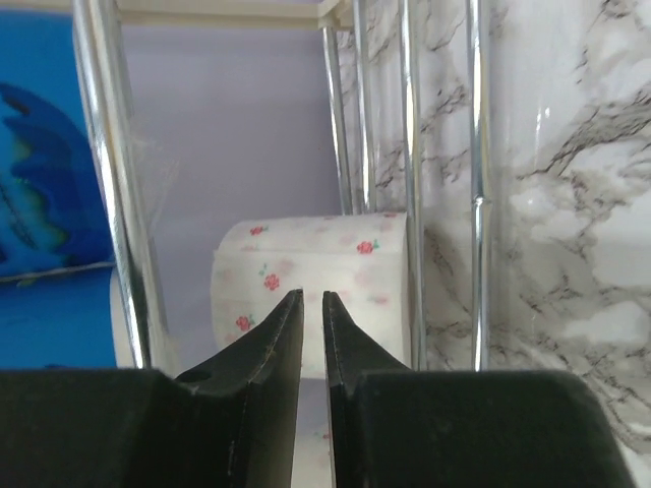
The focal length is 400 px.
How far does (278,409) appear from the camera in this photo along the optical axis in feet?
0.288

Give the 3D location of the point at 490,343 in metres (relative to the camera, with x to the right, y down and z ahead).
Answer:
(0.101, 0.058, 0.245)

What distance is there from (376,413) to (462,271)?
241mm

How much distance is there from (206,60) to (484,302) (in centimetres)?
32.0

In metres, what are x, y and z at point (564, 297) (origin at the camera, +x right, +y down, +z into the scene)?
(0.116, 0.024, 0.194)

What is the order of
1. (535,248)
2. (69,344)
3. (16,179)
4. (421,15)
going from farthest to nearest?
(421,15), (535,248), (69,344), (16,179)

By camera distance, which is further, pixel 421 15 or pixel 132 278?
pixel 421 15

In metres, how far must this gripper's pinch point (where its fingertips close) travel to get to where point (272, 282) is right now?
0.085

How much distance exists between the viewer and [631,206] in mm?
160

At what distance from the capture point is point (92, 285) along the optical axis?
0.570 ft

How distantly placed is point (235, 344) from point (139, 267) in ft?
0.222

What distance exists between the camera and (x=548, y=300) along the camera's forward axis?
20.2 cm

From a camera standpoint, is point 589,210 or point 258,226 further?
point 258,226

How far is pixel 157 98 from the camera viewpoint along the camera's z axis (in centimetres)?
35.1

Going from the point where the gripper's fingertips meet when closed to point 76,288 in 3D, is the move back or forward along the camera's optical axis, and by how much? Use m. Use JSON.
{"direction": "forward", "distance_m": 0.023}

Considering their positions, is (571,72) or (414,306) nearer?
(571,72)

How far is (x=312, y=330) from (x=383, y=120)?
0.601 ft

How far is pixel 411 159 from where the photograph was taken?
10.93 inches

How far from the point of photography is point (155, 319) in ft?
0.484

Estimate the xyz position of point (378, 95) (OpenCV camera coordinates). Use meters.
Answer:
(0.041, -0.124, 0.321)

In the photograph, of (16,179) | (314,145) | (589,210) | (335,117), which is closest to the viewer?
(16,179)

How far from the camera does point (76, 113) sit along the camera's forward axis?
0.455ft

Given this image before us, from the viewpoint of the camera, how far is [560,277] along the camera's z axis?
0.636ft

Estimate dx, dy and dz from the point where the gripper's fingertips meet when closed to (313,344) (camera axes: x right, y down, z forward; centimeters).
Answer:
(-0.2, 3.6, 8.1)

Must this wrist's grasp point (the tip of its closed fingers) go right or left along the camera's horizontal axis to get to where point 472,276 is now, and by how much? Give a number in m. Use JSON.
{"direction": "right", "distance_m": 0.088}

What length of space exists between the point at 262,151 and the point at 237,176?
0.035 meters

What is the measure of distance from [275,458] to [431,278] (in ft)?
0.740
